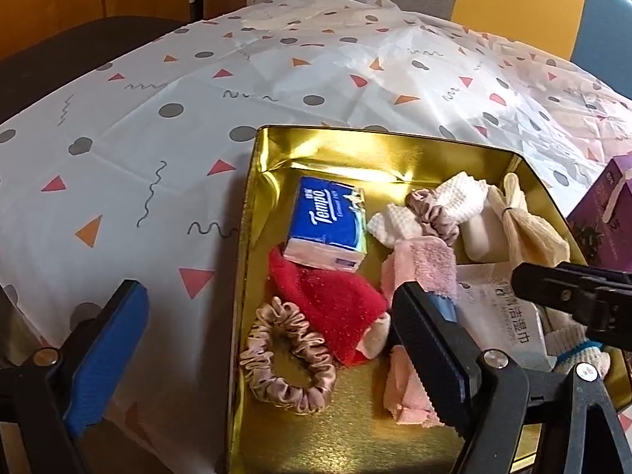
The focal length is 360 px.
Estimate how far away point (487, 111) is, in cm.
47.3
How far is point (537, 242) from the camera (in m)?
0.205
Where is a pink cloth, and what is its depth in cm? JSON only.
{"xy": [424, 260], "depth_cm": 21.3}
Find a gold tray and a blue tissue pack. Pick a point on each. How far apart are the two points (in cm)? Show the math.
Gold tray: pixel (347, 455), depth ~ 15.5 cm
Blue tissue pack: pixel (328, 218), depth ~ 24.0 cm
Offset across the image ~ 13.1 cm
Depth offset = 24.0 - 15.5 = 8.5 cm
Distance = sqrt(offset across the image**2 + depth offset**2) = sqrt(13.1**2 + 8.5**2) = 15.6 cm
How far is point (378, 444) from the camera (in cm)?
16.0
